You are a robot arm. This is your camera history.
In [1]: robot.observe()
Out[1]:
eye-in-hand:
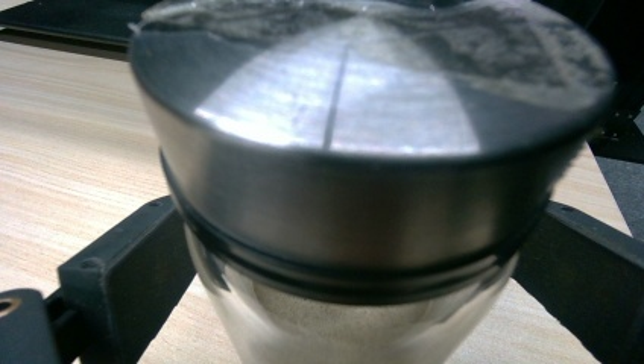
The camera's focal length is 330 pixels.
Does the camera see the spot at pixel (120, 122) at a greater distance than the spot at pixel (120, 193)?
Yes.
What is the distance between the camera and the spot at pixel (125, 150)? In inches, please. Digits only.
7.6
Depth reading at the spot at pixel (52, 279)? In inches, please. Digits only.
5.3
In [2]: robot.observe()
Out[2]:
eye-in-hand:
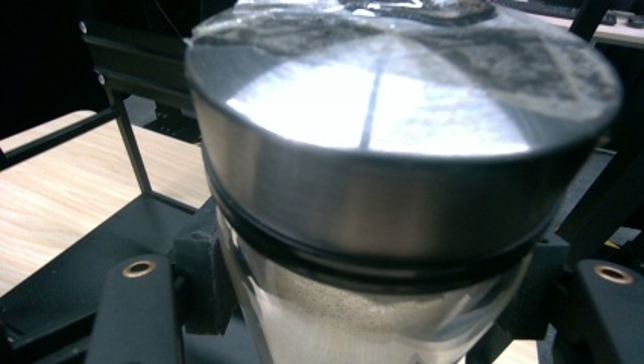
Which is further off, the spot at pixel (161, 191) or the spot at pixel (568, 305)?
spot at pixel (161, 191)
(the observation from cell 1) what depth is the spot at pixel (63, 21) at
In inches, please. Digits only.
11.0
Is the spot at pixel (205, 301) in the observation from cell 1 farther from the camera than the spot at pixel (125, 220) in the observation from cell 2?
No.
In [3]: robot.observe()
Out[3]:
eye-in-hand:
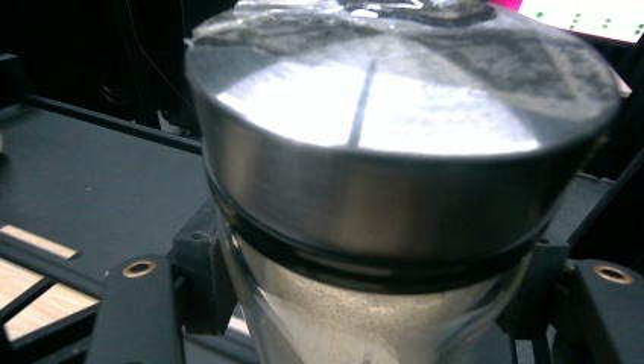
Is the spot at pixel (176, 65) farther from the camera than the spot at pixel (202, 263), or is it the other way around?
spot at pixel (176, 65)
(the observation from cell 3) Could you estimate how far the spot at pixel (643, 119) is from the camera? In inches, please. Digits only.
72.7
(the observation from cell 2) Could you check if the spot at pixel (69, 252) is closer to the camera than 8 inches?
No.
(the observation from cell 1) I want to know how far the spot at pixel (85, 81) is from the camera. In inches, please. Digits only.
9.6
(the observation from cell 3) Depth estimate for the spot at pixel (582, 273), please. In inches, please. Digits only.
2.5
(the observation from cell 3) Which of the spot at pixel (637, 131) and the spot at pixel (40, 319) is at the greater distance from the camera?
spot at pixel (637, 131)
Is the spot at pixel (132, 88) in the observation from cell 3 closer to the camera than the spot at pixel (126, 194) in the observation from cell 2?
No.
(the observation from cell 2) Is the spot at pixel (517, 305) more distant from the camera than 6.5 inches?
No.
